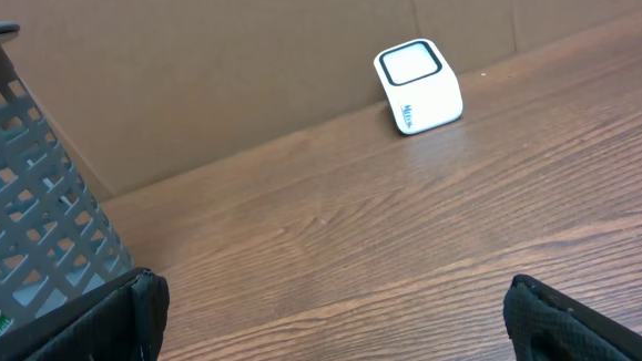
**Starting from the current fingertip position, how should the arm move in the gripper frame to reach the pale green packet?**
20.3 centimetres left; 11.4 centimetres down; 8.4 centimetres forward

